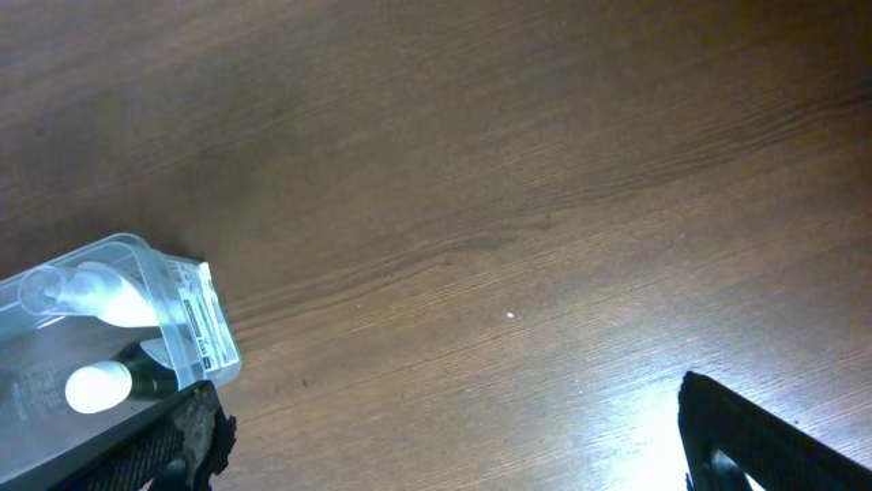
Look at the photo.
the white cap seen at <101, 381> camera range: 28.4 centimetres
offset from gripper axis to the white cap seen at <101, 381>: 21.5 centimetres to the left, then 12.8 centimetres down
